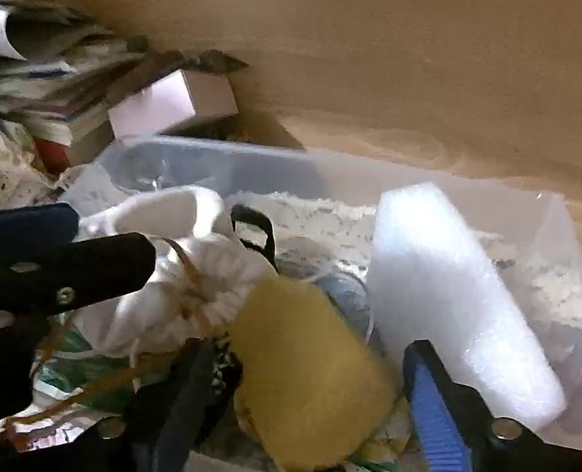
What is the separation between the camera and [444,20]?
0.770 feet

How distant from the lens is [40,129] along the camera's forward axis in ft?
0.836

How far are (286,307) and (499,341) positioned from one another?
0.076m

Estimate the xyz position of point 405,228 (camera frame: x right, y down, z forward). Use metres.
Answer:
(0.048, -0.003, 0.167)

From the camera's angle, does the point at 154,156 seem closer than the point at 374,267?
No

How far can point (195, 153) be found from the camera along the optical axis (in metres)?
0.223

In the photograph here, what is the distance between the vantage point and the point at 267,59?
294 mm

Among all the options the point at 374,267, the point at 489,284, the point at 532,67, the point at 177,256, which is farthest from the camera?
the point at 532,67

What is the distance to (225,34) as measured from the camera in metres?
0.289

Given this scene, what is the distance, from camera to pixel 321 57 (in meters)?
0.281

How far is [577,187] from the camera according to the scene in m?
0.267

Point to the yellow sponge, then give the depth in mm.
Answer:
[310, 374], 127 mm

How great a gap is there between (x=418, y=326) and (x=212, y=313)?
8.2 centimetres

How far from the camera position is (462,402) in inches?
3.36

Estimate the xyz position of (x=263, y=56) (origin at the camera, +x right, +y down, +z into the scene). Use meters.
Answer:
(-0.022, -0.137, 0.293)

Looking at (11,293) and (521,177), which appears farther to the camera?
(521,177)

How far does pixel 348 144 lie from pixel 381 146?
0.026 meters

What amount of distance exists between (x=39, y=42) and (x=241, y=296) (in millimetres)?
262
